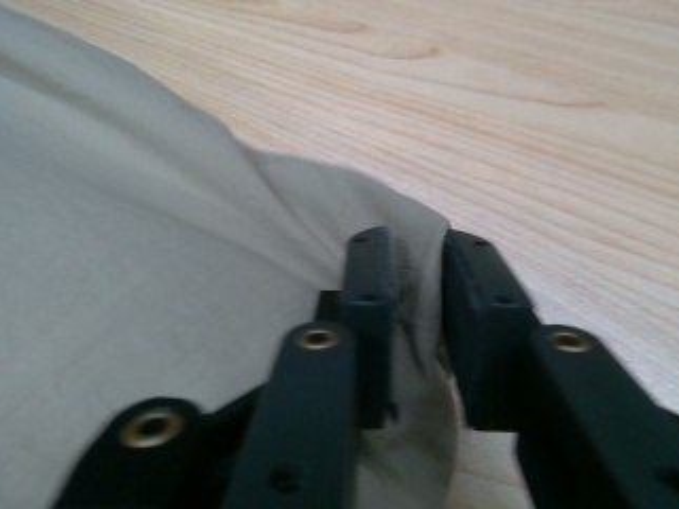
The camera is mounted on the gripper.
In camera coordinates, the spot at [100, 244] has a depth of 0.142 m.
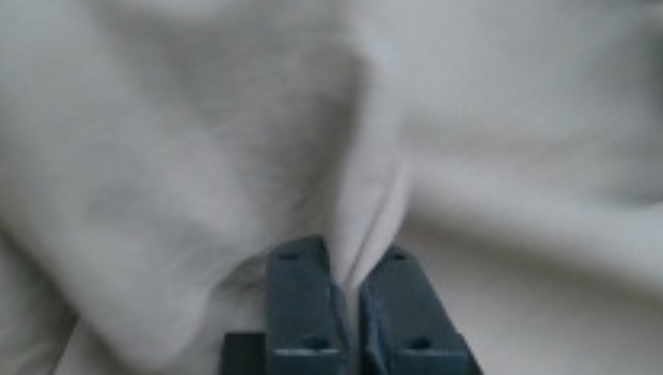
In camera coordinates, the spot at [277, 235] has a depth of 0.135 m.
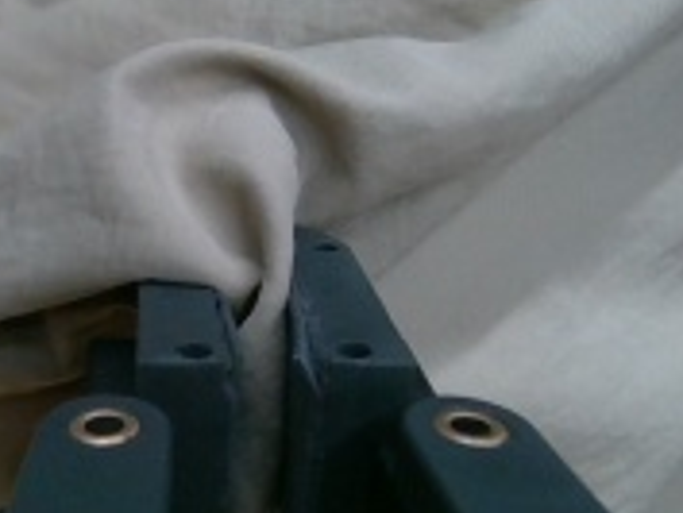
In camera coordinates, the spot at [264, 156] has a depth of 0.099 m.
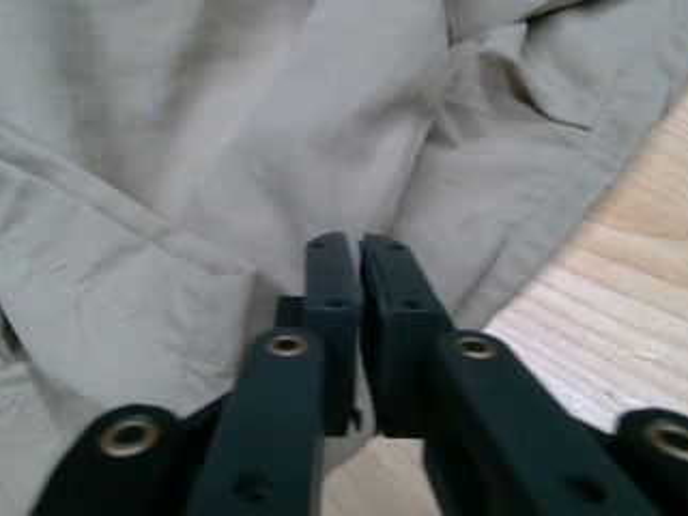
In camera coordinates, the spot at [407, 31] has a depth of 0.157 m.
